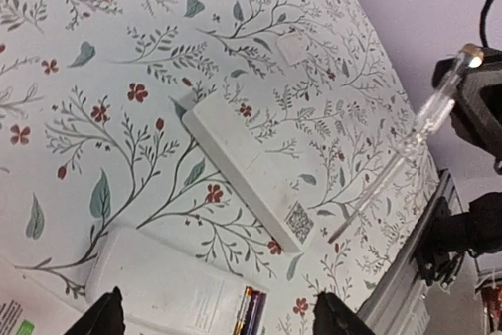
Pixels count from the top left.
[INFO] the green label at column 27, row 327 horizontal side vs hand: left
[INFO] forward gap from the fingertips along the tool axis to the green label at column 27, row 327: 2.1 cm
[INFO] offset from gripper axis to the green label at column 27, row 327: 10.0 cm to the left; 6.2 cm down
